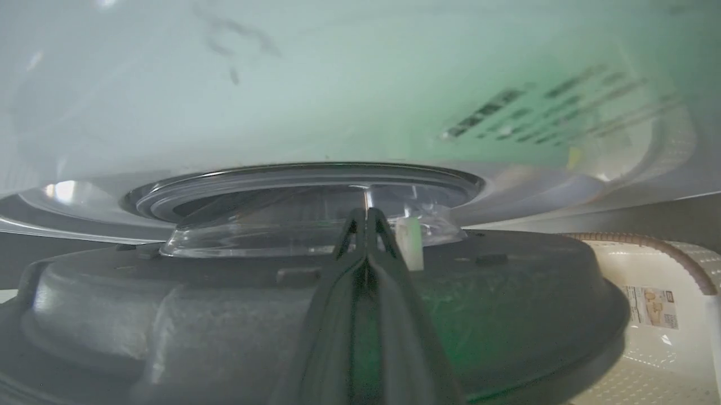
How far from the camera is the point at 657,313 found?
0.38m

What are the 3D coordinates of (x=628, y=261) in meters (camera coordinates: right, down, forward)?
(0.415, 0.096, 0.409)

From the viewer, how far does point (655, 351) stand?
37.6 cm

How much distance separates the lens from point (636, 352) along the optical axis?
0.40 metres

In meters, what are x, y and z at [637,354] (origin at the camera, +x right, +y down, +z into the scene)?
(0.423, 0.236, 0.395)

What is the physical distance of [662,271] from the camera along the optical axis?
37.0 cm

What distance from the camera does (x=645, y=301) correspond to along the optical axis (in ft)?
1.28

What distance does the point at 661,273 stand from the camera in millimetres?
372

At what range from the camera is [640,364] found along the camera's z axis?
38.9 centimetres

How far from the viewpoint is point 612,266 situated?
430 mm
